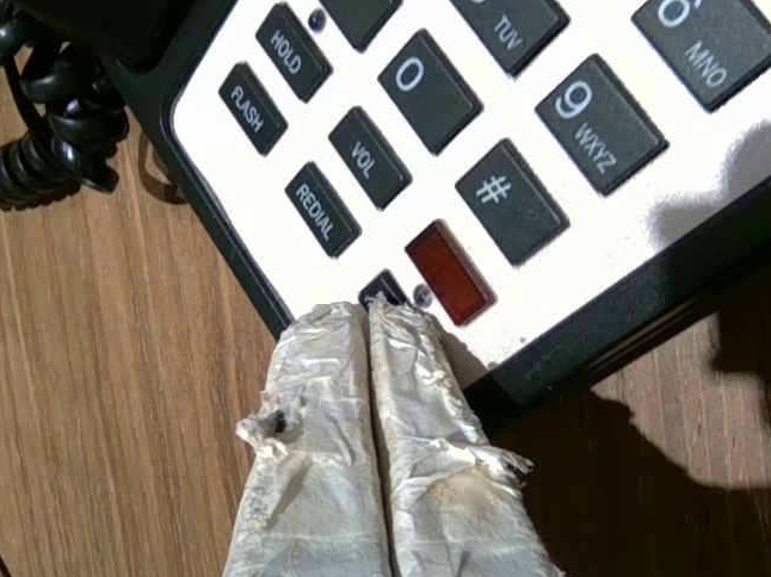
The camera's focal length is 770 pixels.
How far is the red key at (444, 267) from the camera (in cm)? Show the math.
Real size ≈ 1.5 cm
Endpoints: (422, 233), (477, 315)
Size in pixels = sqrt((477 - 422)^2 + (315 - 233)^2) = 99 px
Distance = focal length * real size / size in pixels = 770 * 1.5 / 99 = 11.7 cm
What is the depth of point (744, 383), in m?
0.129
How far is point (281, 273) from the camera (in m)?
0.136
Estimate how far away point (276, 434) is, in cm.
9.4
